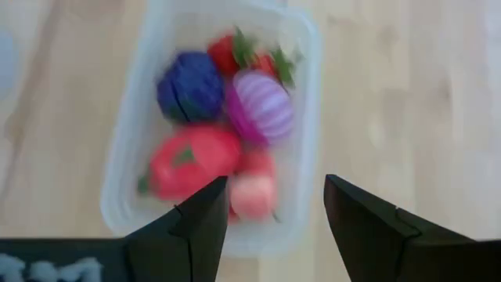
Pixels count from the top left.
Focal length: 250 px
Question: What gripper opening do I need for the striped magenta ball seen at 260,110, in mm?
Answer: 45 mm, roughly.

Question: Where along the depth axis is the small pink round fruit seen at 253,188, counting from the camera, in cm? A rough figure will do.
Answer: It's roughly 16 cm from the lens.

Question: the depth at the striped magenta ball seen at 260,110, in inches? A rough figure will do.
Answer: 7 in, roughly.

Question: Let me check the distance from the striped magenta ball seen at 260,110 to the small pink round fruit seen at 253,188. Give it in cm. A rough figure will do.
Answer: Roughly 5 cm.

